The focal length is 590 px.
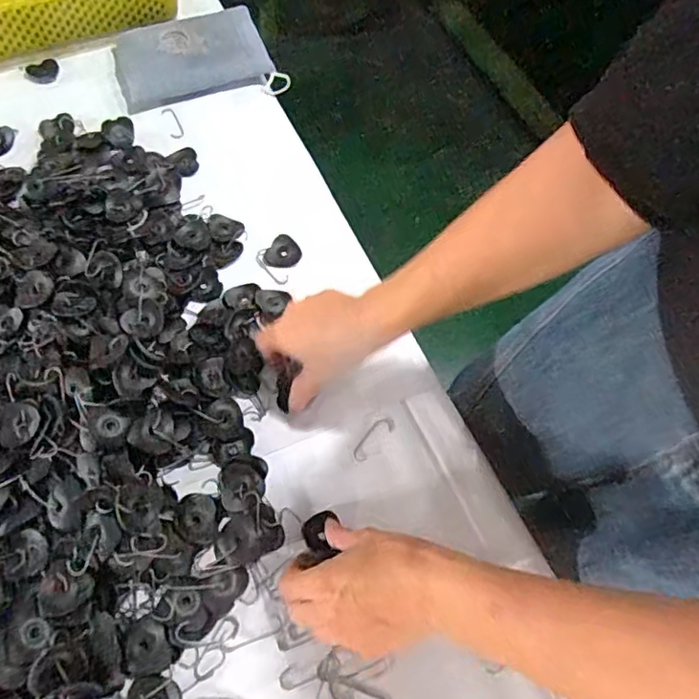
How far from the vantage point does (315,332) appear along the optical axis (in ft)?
1.477

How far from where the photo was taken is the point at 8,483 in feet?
1.466

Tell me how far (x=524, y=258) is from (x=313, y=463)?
0.791ft

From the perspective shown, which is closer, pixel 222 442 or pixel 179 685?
pixel 179 685

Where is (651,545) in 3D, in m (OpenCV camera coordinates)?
(0.196, 0.125, 0.409)

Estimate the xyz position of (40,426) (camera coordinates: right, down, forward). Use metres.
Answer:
(-0.245, 0.060, 0.463)

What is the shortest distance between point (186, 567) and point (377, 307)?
0.792 feet

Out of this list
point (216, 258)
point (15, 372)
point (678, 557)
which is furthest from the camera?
point (216, 258)

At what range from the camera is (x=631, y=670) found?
0.281 meters

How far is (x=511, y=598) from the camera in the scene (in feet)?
1.088

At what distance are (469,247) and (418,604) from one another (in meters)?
0.219

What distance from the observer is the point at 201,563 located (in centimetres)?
45.6

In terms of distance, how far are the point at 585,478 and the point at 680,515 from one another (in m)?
0.098

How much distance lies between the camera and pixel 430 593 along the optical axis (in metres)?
0.365

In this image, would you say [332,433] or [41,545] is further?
[332,433]

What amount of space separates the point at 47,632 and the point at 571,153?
1.509 feet

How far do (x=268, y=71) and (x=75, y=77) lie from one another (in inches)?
9.01

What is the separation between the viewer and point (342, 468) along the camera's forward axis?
1.635ft

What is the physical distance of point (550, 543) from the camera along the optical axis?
0.530 meters

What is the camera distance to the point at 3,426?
1.524 ft

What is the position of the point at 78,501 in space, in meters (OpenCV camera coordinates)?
(-0.203, 0.112, 0.444)

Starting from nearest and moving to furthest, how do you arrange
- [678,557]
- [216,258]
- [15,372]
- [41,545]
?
[678,557], [41,545], [15,372], [216,258]

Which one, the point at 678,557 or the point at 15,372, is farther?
the point at 15,372
